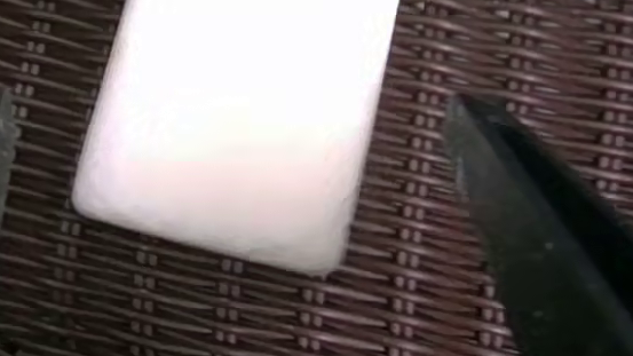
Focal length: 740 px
(1) Find the distance between the point at (291, 117) and the camera. Give it in centimetres. Leave out the unit.
Solution: 17.6
(2) What's the distance to the white block at pixel (245, 66) from the camera position? Give it in centimetres. Leave out the unit.
Solution: 17.6
(3) How far away does the point at (484, 70) sit from the point where this was shot? Give it in centimetres. Leave out the unit.
Solution: 21.0
